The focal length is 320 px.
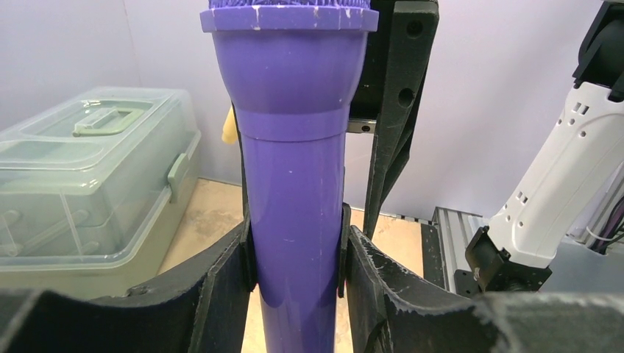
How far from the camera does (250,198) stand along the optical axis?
0.117m

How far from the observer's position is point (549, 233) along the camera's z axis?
1.141 feet

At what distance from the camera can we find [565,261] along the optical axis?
0.588 meters

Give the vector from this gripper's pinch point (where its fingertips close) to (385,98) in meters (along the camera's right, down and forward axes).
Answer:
(0.043, -0.066, 0.017)

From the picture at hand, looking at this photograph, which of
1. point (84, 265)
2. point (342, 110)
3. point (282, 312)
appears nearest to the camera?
point (342, 110)

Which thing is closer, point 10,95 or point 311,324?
point 311,324

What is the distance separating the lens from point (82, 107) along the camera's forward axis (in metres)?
0.534

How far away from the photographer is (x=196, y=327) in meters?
0.072

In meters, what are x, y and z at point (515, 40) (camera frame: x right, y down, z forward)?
(0.339, -0.234, 0.534)

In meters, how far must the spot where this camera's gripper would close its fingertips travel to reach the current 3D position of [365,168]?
0.571

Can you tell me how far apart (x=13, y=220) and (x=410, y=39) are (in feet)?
1.420

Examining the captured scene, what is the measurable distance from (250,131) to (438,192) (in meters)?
0.661

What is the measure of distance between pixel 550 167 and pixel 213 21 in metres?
0.368

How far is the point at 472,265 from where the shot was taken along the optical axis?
0.421 metres

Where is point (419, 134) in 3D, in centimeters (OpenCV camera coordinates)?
(21.2, -8.8, 64.9)

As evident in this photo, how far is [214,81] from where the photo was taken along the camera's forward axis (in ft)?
2.338

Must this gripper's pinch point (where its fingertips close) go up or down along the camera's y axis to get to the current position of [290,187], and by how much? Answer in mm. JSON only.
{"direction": "up", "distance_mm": 21}

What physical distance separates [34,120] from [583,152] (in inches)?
27.15

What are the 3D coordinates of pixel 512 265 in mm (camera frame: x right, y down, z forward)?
(228, 101, 365)

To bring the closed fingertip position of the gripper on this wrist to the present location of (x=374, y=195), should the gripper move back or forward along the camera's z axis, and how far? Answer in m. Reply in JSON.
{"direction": "forward", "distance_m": 0.023}

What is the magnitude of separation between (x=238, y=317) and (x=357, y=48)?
0.098 m

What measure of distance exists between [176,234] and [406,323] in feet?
1.980

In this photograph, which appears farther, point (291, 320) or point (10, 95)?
point (10, 95)

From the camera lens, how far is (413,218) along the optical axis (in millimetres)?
713

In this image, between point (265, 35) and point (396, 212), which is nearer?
point (265, 35)

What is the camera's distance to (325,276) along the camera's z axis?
0.125 metres

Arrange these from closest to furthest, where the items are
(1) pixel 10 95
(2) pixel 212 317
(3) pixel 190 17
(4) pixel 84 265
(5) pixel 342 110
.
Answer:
1. (2) pixel 212 317
2. (5) pixel 342 110
3. (4) pixel 84 265
4. (1) pixel 10 95
5. (3) pixel 190 17
